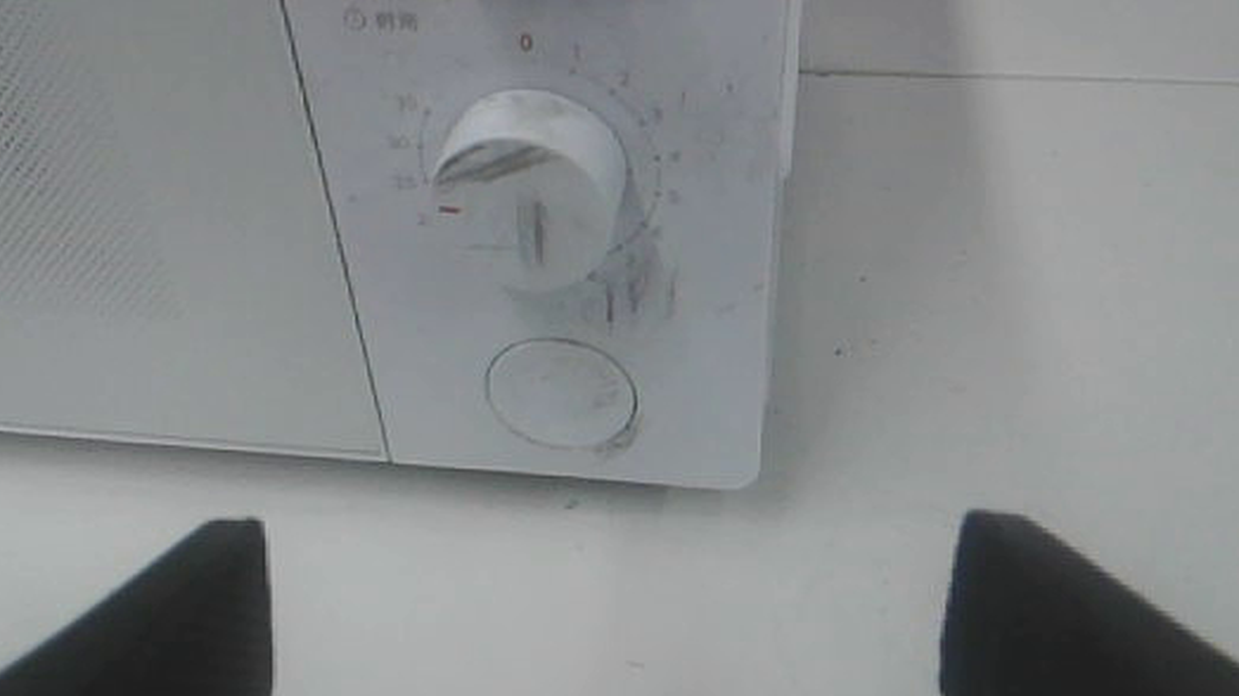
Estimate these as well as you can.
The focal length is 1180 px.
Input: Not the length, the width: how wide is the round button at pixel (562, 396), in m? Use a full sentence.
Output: The real width of the round button at pixel (562, 396) is roughly 0.035 metres.
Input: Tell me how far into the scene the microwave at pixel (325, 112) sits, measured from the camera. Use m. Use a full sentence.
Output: In this image, the depth of the microwave at pixel (325, 112) is roughly 0.236 metres.
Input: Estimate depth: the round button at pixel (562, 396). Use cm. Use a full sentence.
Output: The round button at pixel (562, 396) appears at a camera distance of 27.6 centimetres.
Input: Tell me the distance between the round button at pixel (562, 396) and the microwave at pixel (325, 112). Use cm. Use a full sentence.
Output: The round button at pixel (562, 396) and the microwave at pixel (325, 112) sit about 8.6 centimetres from each other.
